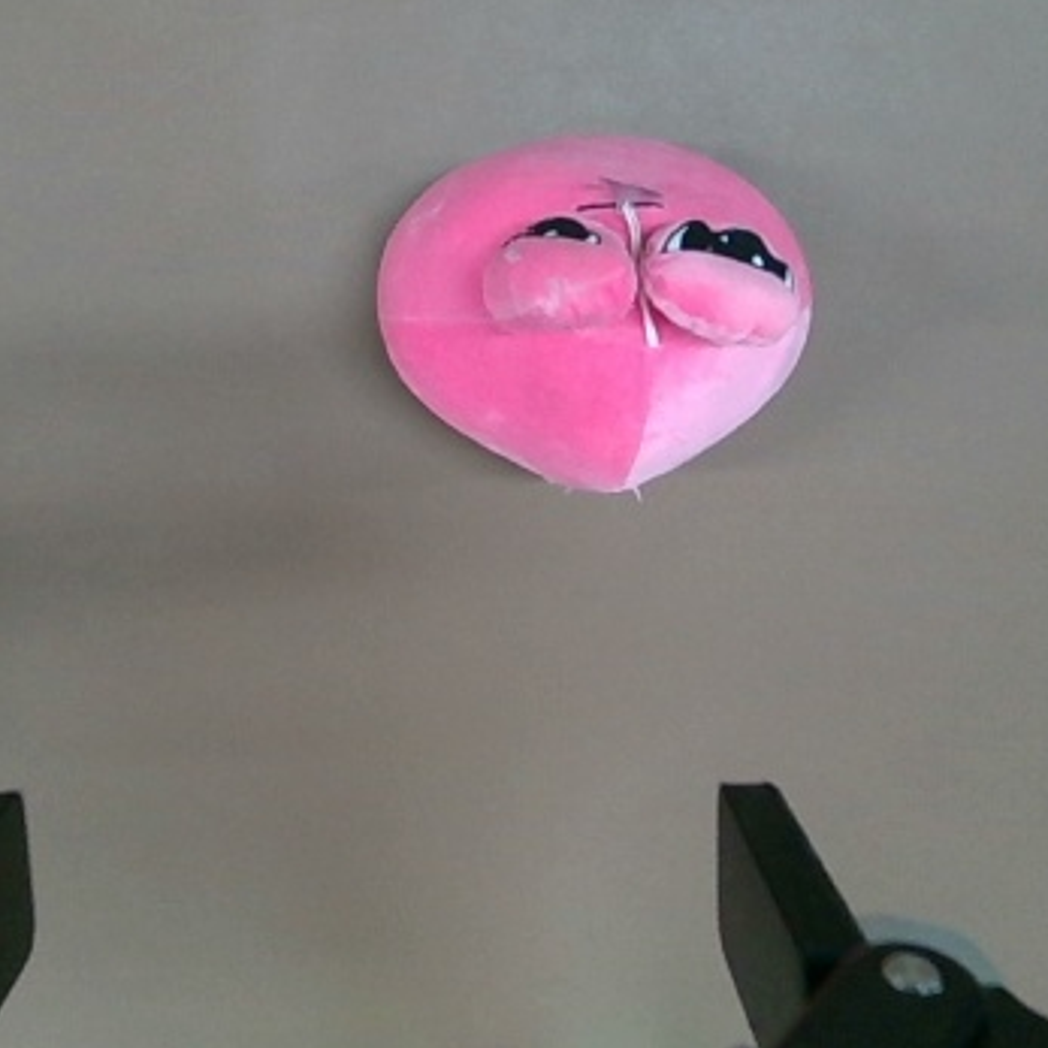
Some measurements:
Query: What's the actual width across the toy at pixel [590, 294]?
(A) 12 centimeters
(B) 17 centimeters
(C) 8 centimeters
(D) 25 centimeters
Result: (B) 17 centimeters
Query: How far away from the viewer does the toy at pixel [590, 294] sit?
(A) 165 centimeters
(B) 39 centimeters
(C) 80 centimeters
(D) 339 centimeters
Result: (B) 39 centimeters
